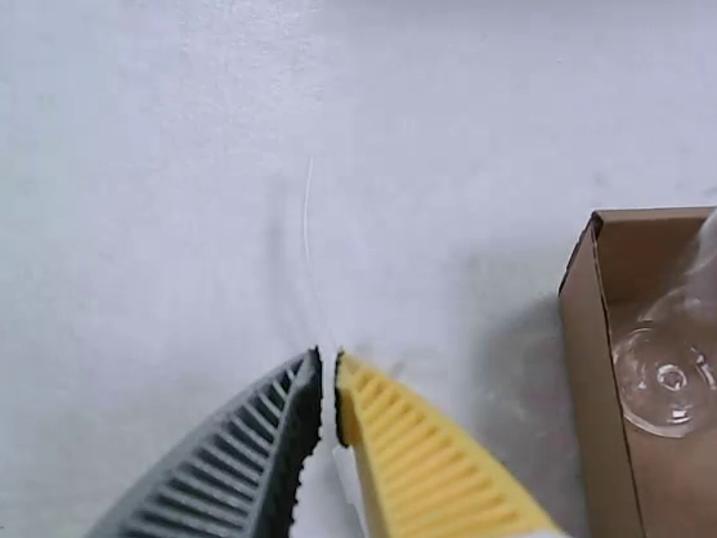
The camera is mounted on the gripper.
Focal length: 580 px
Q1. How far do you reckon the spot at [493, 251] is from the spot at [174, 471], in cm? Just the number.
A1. 15.5

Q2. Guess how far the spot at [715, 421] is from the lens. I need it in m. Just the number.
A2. 0.188

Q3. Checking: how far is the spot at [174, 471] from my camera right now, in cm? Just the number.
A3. 9.1

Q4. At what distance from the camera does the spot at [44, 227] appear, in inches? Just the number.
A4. 9.1

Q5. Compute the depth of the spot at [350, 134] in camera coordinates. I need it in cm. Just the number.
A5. 24.8

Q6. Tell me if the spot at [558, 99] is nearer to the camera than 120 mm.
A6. no

